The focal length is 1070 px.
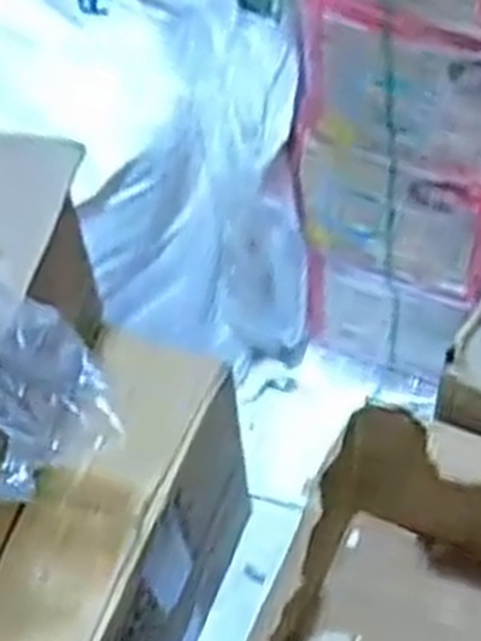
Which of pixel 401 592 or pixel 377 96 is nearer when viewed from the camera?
pixel 377 96

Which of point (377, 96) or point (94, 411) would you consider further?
point (377, 96)

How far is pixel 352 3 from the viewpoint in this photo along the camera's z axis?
0.788m

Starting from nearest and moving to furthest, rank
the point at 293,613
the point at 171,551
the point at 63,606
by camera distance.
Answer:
the point at 63,606 < the point at 171,551 < the point at 293,613

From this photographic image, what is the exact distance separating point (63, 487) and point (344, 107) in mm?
364

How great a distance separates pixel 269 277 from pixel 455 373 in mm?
233

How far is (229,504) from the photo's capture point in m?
0.886

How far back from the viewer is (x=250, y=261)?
96.0 cm

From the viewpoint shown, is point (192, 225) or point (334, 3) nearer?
point (334, 3)

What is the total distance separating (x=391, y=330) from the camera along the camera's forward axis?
101.0 cm

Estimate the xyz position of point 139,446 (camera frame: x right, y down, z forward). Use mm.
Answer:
(-69, 87, 732)

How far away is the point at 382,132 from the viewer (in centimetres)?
85.4

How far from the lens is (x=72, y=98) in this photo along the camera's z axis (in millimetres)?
902

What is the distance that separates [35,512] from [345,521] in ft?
1.080

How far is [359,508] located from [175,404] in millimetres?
282

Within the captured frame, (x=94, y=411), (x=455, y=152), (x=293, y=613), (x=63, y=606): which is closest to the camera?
(x=94, y=411)

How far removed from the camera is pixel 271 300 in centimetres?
100.3

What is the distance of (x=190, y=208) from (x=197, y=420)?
224 millimetres

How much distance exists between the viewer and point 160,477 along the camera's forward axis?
73.0 centimetres

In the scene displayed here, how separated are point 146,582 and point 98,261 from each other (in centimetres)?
26.2

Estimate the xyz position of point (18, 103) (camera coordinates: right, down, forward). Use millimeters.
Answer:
(-174, -169, 887)

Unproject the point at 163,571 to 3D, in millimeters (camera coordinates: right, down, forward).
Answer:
(-56, 181, 758)

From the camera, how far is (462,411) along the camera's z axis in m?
0.797
